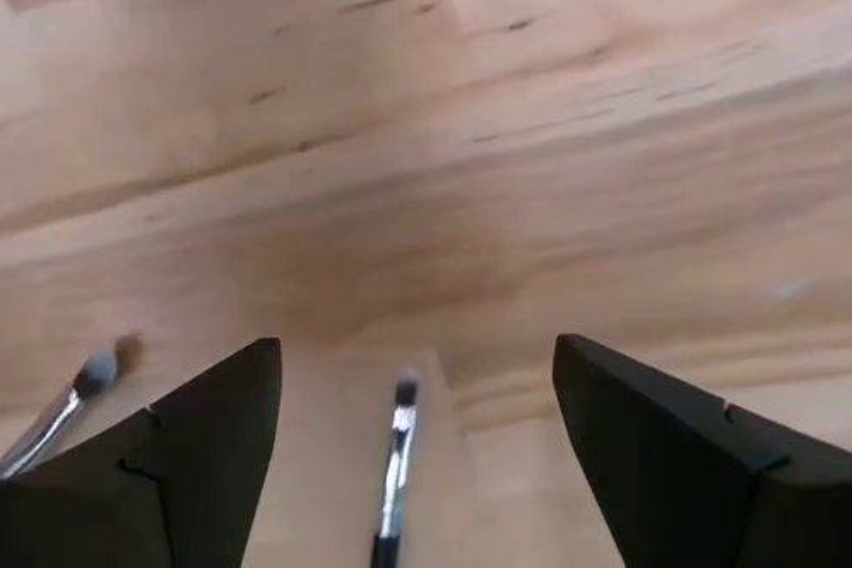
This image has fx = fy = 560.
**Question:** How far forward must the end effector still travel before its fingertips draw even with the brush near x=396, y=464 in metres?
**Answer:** 0.010 meters.

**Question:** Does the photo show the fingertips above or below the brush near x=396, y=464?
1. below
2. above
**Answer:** 2

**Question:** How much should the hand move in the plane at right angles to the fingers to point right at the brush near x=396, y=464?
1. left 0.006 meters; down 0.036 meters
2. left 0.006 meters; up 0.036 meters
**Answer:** 1

